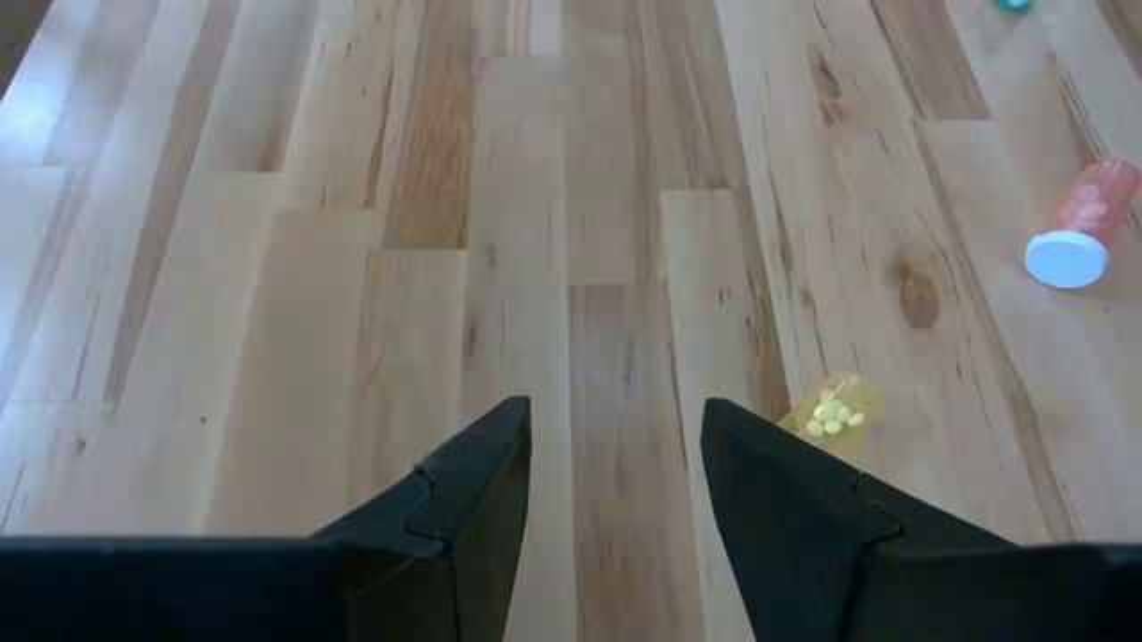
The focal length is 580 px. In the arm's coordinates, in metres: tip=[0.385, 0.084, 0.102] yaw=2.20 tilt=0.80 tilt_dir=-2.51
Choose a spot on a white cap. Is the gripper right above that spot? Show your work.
White cap: pixel (1067, 257)
Where the gripper would land: (605, 513)
Error right in the picture ~ 0.197 m
Error up in the picture ~ 0.100 m
Picture right, in the arm's axes = (cos(yaw), sin(yaw)) = (cos(2.20), sin(2.20)) = (-0.589, 0.808)
Picture up, in the arm's axes = (-sin(yaw), cos(yaw)) = (-0.808, -0.589)
Move = error right * picture right + error up * picture up = 0.197 * (-0.589, 0.808) + 0.100 * (-0.808, -0.589) = (-0.197, 0.100) m
Target = tip + move = (0.385, 0.084) + (-0.197, 0.100) = (0.188, 0.184) m
Distance to move = sqrt((-0.197)**2 + 0.100**2) = 0.221 m
Lined up (within 0.02 m)? 0.221 >= 0.02, so no
